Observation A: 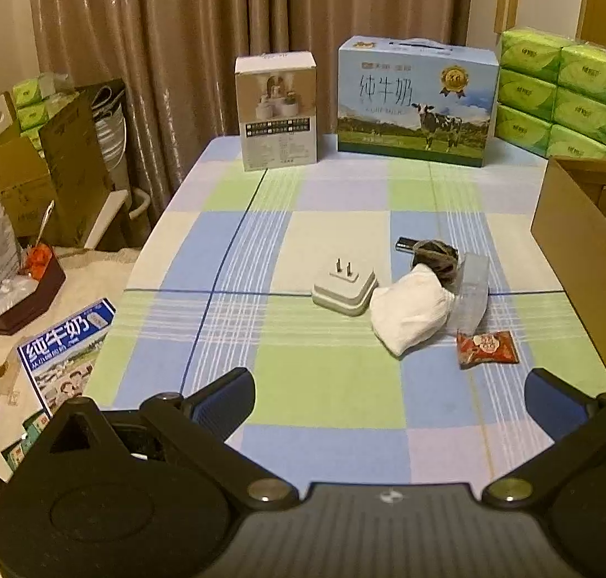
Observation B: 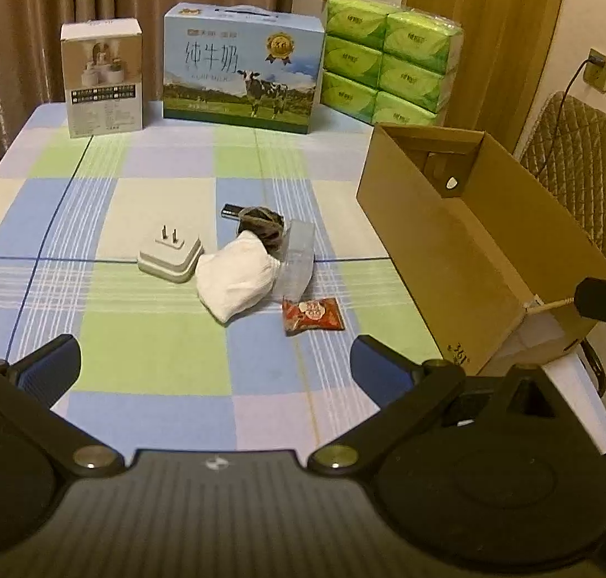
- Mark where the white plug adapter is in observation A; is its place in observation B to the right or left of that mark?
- Left
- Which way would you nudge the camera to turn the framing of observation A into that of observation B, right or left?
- Right
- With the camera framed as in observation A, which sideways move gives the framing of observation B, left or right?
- Right
